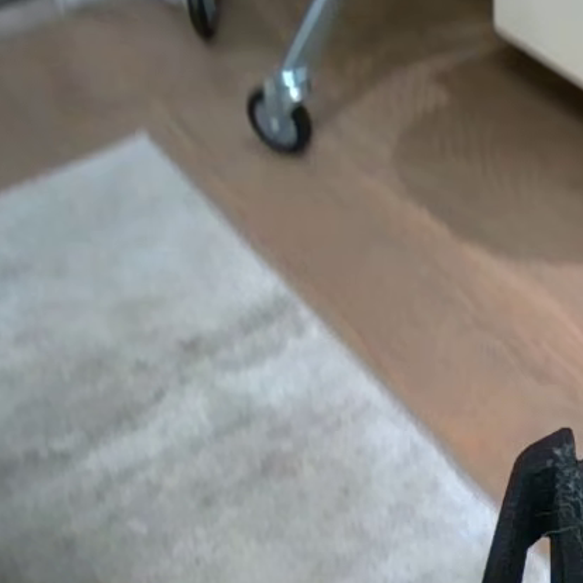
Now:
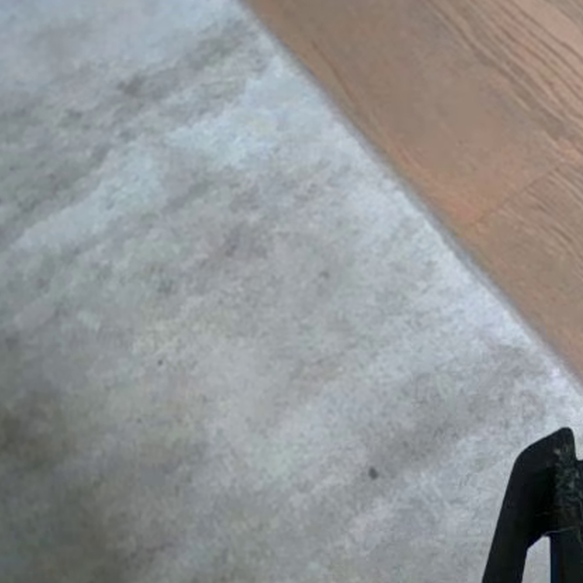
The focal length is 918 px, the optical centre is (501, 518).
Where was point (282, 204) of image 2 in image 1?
[311, 434]
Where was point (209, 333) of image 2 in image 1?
[241, 537]
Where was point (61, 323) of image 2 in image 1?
[113, 528]
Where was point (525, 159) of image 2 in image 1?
[518, 401]
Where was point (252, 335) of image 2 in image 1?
[280, 540]
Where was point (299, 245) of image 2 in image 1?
[324, 467]
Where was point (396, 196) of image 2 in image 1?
[408, 429]
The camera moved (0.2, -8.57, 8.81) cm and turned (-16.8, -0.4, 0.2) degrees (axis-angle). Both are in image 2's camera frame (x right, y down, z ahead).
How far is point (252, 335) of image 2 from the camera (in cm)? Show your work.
In image 1: (280, 540)
Lens distortion: small
With the camera's turn undone = (280, 540) rotated by (16.8, 0.4, -0.2) degrees = (278, 266)
Parallax in y = 266 - 335 = -69 px
Pixels from centre = 266 - 518 = -252 px
Depth = (focal length · move down - pixels from centre · move ahead) / parallax = (918 · (-8.57) - (-252) · 8.81) / (-69) = (-7867.26 - (-2220.12)) / (-69) = -5647.14 / (-69) = 81.8 cm
